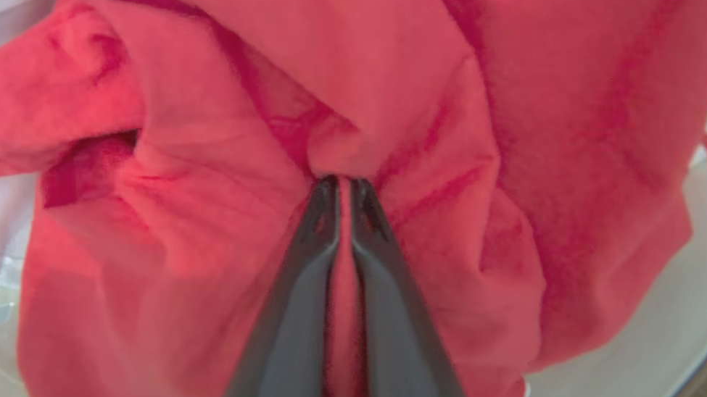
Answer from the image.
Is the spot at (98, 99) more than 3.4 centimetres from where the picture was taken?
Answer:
yes
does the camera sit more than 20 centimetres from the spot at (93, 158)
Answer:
no
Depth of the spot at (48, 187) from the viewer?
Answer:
9.4 centimetres
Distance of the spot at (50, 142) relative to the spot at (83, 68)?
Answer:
2.1 centimetres
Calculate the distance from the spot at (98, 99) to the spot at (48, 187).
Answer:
3.4 centimetres
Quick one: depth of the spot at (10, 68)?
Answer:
7.6 centimetres
